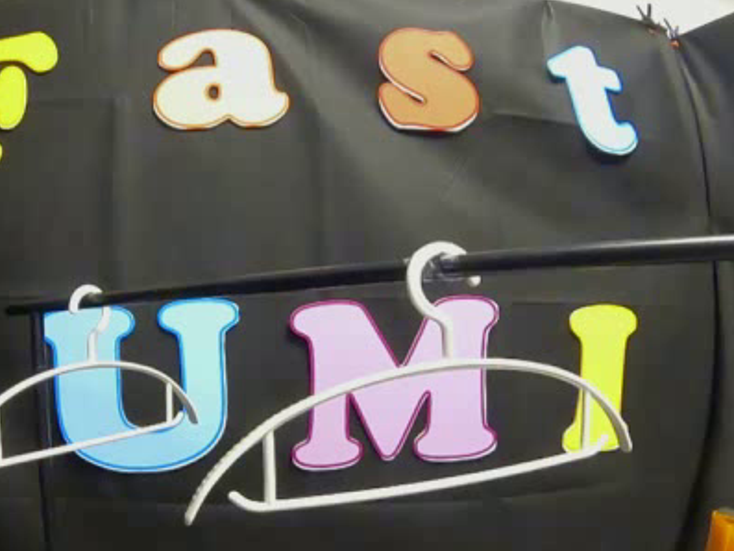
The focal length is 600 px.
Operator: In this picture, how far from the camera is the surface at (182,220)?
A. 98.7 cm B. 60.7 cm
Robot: A. 98.7 cm
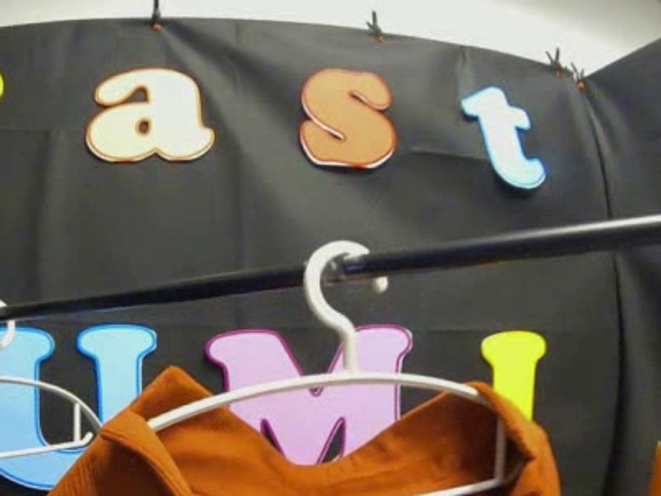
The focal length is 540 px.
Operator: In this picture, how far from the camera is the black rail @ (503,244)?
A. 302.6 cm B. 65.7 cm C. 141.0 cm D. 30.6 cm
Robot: D. 30.6 cm
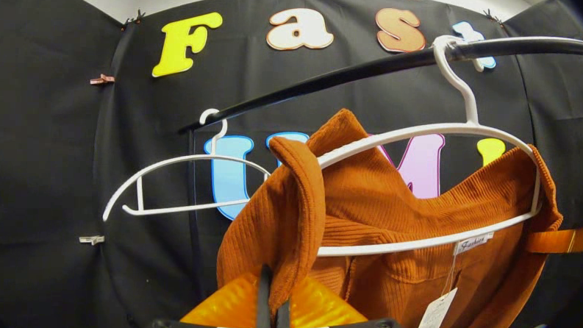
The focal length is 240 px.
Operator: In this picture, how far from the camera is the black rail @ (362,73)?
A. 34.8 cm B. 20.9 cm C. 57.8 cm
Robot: B. 20.9 cm
